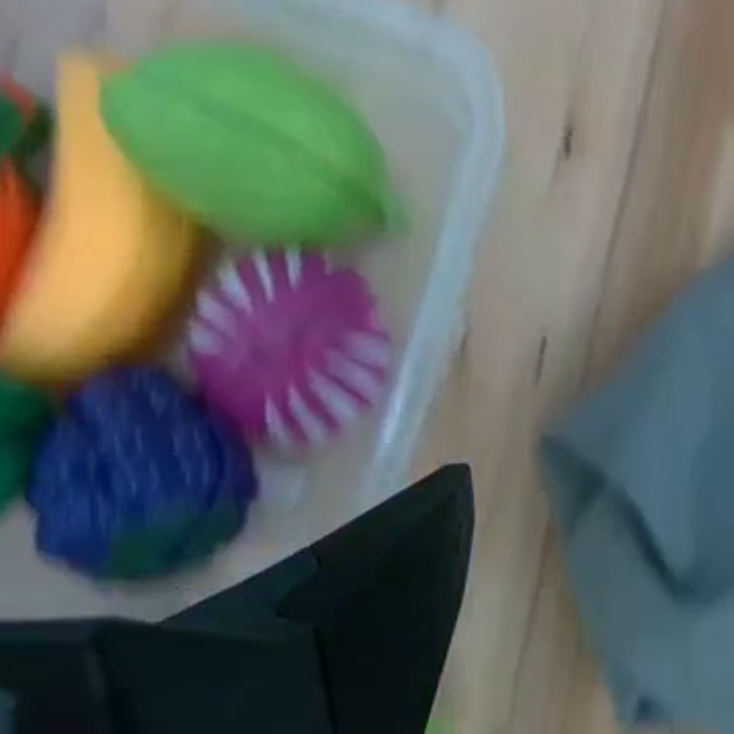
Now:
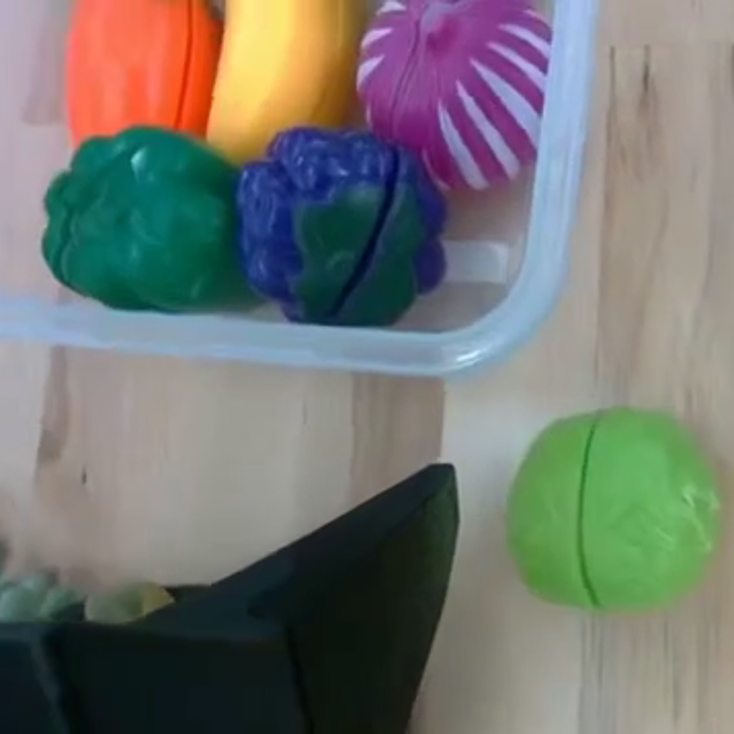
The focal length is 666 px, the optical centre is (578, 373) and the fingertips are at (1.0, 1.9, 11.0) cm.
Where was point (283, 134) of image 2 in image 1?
[103, 389]
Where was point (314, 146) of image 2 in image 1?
[137, 444]
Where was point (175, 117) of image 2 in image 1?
out of view
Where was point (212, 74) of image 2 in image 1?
[22, 266]
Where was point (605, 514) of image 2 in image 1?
out of view
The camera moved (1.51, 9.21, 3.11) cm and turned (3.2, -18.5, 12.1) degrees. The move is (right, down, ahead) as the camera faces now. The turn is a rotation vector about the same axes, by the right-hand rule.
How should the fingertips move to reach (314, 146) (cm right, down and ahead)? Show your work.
Match in image 1: (137, 444)
Lens distortion: small
Corrected for the turn = (137, 444) rotated by (-3.2, 18.5, -12.1) degrees = (419, 529)
Disparity in y = 529 - 146 = 383 px
Pixels from centre = 529 - 373 = 156 px
Depth = (focal length × move down - pixels from centre × move ahead) / disparity = (666 × 9.21 - 156 × 3.11) / 383 = (6133.86 - 485.16) / 383 = 5648.7 / 383 = 14.7 cm
Right of the camera = (x - centre x) × depth / focal length = (314 - 578) × 14.7 / 666 = -5.8 cm
Down from the camera = (y - centre y) × depth / focal length = (146 - 373) × 14.7 / 666 = -5.0 cm
From the fingertips = (right, down, depth) - fingertips = (-5.8, -5.0, 14.7) - (1.0, 1.9, 11.0) = (-6.8, -6.9, 3.7) cm
Between the fingers? no
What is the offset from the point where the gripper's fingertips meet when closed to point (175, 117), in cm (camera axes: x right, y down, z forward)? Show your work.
Match in image 1: out of view, so can't triangulate
Depth by eye ≈ 17.8 cm
Right of the camera = (x - centre x) × depth / focal length = (175 - 578) × 17.8 / 666 = -10.8 cm
Down from the camera = (y - centre y) × depth / focal length = (117 - 373) × 17.8 / 666 = -6.8 cm
From the fingertips = (right, down, depth) - fingertips = (-10.8, -6.8, 17.8) - (1.0, 1.9, 11.0) = (-11.8, -8.7, 6.8) cm
Between the fingers? no
